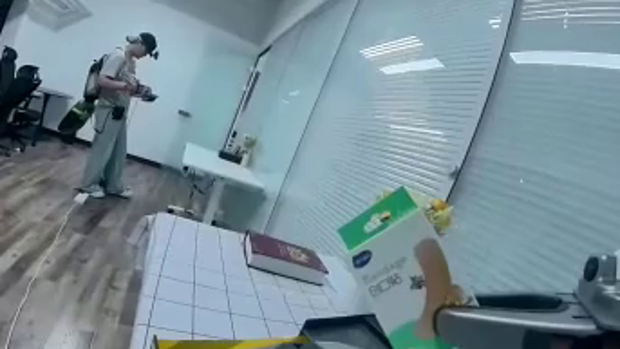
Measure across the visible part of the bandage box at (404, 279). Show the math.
Actual size: about 6.2 cm
Opposite edges: (369, 299), (444, 258)
Size in the image = sqrt((444 - 369)^2 + (299 - 258)^2) = 85 px
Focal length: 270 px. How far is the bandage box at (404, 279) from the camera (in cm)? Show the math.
Depth = focal length * actual size / size in the image = 270 * 6.2 / 85 = 19.7 cm
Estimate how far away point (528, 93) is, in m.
0.53
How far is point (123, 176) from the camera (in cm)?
316.4
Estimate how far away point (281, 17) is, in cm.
343.1
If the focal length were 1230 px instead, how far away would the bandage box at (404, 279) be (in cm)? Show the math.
Depth = focal length * actual size / size in the image = 1230 * 6.2 / 85 = 89.7 cm
